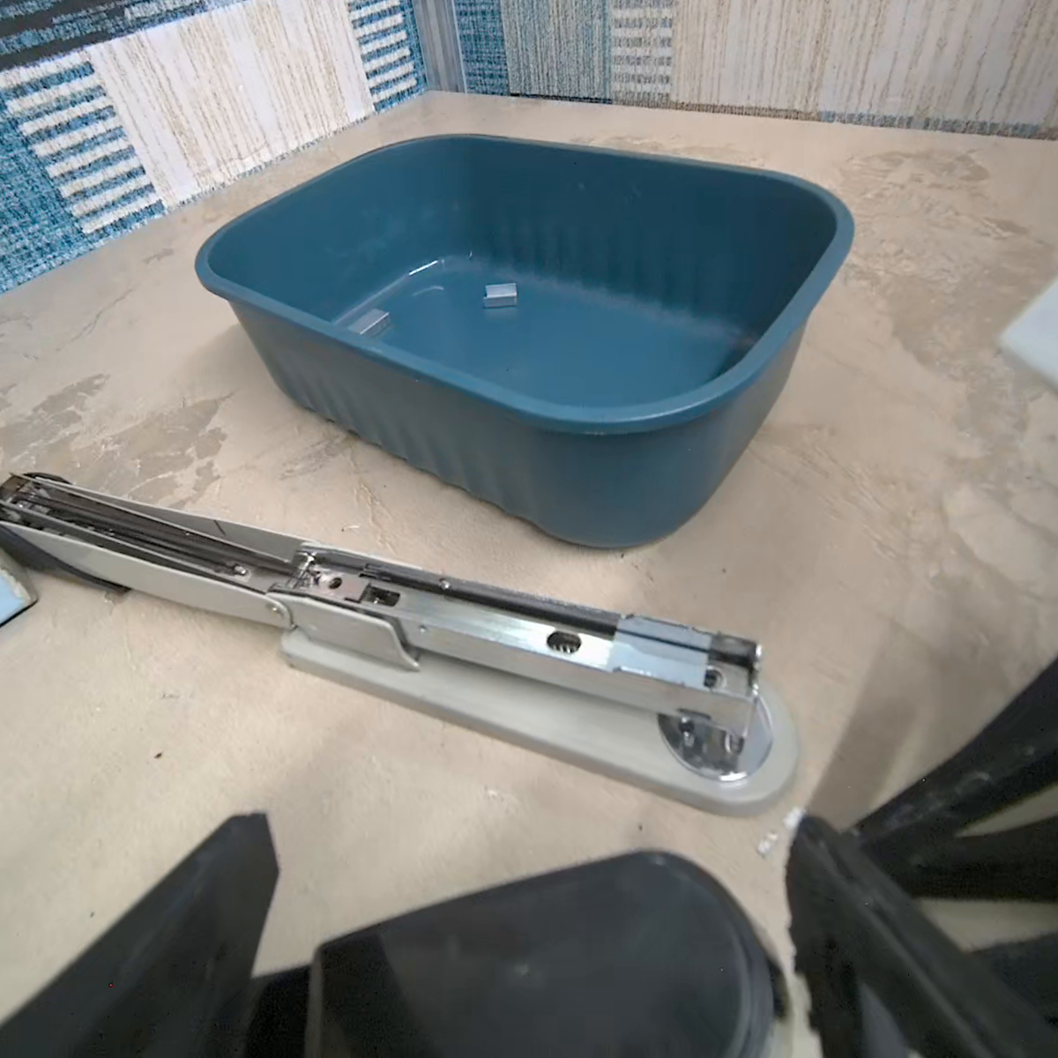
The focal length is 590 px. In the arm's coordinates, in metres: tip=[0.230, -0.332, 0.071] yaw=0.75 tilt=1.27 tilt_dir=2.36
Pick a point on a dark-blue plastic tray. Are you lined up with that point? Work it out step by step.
Dark-blue plastic tray: pixel (536, 459)
Where the gripper would land, going straight down: (555, 946)
Gap right in the picture ~ 0.004 m
Gap up in the picture ~ 0.103 m
Picture right, in the arm's axes = (cos(yaw), sin(yaw)) = (cos(0.75), sin(0.75)) = (0.732, 0.682)
Picture up, in the arm's axes = (-sin(yaw), cos(yaw)) = (-0.682, 0.732)
Move = gap right * picture right + gap up * picture up = 0.004 * (0.732, 0.682) + 0.103 * (-0.682, 0.732) = (-0.067, 0.078) m
Goal = tip + move = (0.230, -0.332) + (-0.067, 0.078) = (0.163, -0.254) m
Length of the move = sqrt((-0.067)**2 + 0.078**2) = 0.103 m
Lined up (within 0.02 m)? 0.103 >= 0.02, so no
